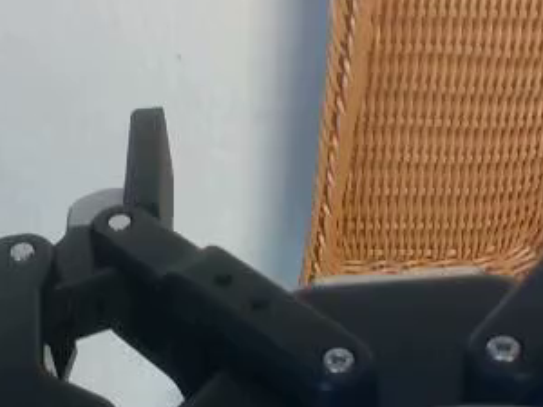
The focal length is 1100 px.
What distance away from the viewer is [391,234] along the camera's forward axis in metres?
0.706

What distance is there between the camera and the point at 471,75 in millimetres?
629

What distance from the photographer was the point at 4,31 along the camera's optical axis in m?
0.611

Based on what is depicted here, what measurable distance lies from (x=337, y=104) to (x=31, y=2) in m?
0.176

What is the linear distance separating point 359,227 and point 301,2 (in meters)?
0.160

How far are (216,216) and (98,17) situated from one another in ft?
0.531

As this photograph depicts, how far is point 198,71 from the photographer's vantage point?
0.635 m

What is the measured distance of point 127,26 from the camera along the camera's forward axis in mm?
612

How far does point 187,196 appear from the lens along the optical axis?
0.698 metres

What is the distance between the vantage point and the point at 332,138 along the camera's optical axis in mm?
587

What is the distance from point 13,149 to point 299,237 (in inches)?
7.63

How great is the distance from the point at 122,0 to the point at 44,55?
0.189ft

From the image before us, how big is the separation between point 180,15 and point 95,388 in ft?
1.099

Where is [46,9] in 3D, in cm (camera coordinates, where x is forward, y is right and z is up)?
(60.2, -12.3, 10.5)

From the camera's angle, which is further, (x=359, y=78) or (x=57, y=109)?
(x=57, y=109)

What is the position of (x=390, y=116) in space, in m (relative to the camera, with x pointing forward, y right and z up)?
(0.645, 0.069, 0.050)

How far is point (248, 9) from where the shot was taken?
60.9cm

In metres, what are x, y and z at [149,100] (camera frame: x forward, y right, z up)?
(0.647, -0.072, 0.060)

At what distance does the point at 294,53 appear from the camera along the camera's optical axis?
63.0cm
